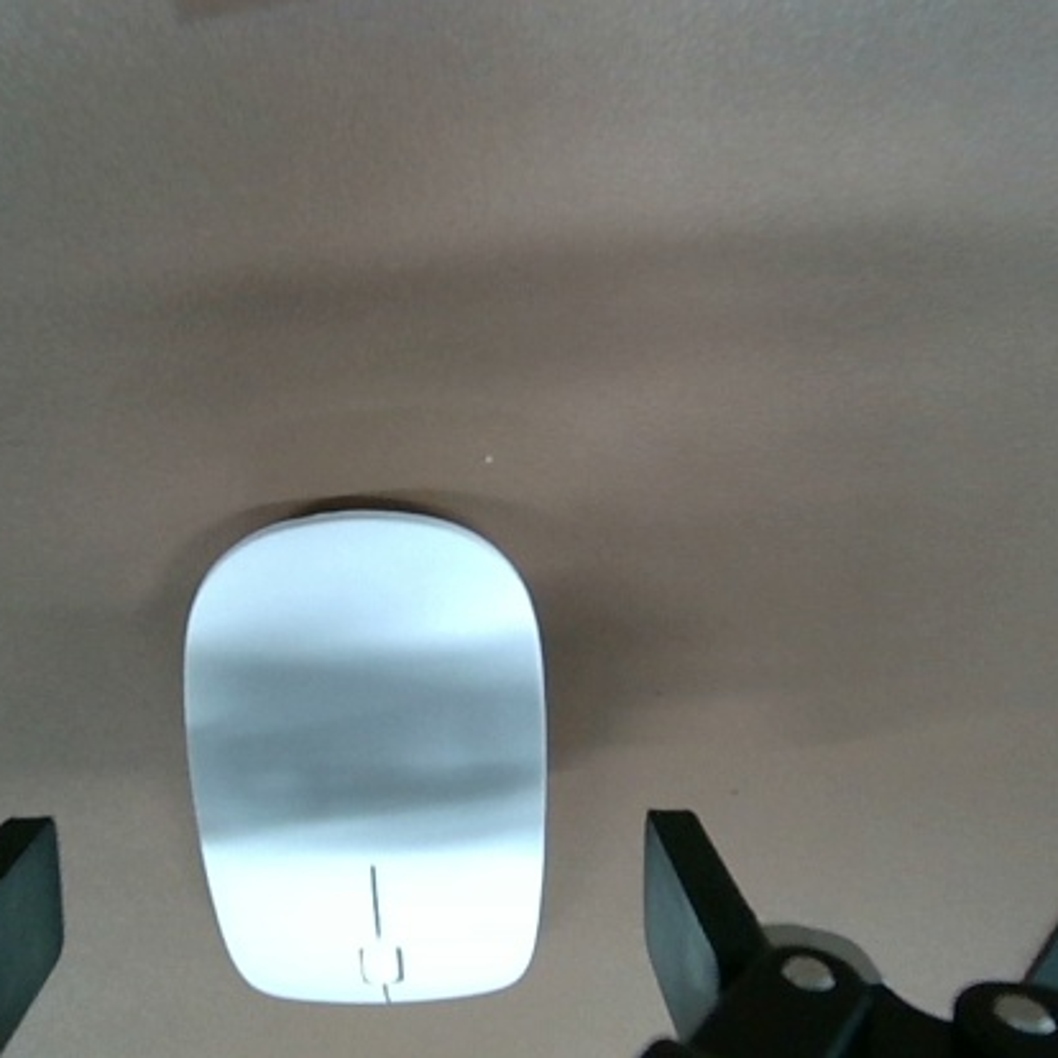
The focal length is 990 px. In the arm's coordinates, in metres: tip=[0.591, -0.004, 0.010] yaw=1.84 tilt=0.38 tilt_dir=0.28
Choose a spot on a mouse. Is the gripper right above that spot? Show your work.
Mouse: pixel (366, 767)
Going straight down, the gripper lands at: (357, 823)
Gap right in the picture ≈ 0.002 m
Gap up in the picture ≈ 0.011 m
Picture right, in the arm's axes = (cos(yaw), sin(yaw)) = (cos(1.84), sin(1.84)) = (-0.266, 0.964)
Picture up, in the arm's axes = (-sin(yaw), cos(yaw)) = (-0.964, -0.266)
Move = gap right × picture right + gap up × picture up = 0.002 × (-0.266, 0.964) + 0.011 × (-0.964, -0.266) = (-0.011, -0.001) m
New position = tip + move = (0.591, -0.004) + (-0.011, -0.001) = (0.580, -0.005) m
Distance to move = √((-0.011)² + (-0.001)²) = 0.011 m
Lined up (within 0.02 m)? 0.011 < 0.02, so yes
